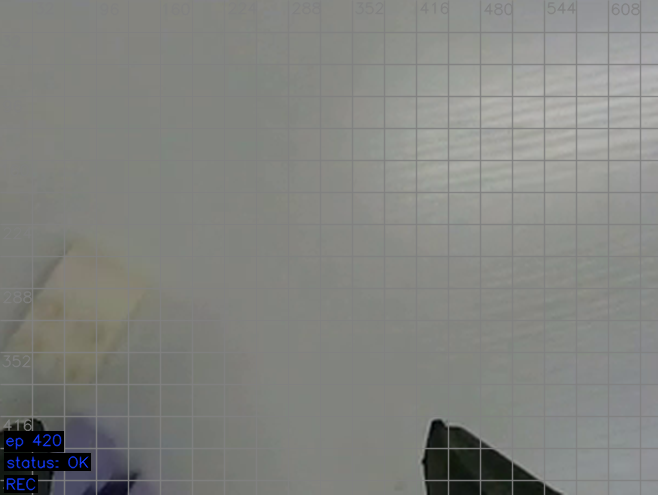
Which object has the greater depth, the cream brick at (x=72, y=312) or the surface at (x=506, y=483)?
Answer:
The cream brick at (x=72, y=312).
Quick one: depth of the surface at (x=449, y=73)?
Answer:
Around 32.2 centimetres.
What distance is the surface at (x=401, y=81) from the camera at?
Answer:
Around 32.1 centimetres.
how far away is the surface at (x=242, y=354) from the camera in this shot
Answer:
Around 32.3 centimetres.
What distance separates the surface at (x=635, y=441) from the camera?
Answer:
Around 33.6 centimetres.
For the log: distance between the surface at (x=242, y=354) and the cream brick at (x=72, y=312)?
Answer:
Around 6.5 centimetres.
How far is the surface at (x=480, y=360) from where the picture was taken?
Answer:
Around 33.0 centimetres.
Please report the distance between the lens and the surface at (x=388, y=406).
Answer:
Around 32.8 centimetres.
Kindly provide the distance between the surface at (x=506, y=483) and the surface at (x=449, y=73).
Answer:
Around 23.3 centimetres.
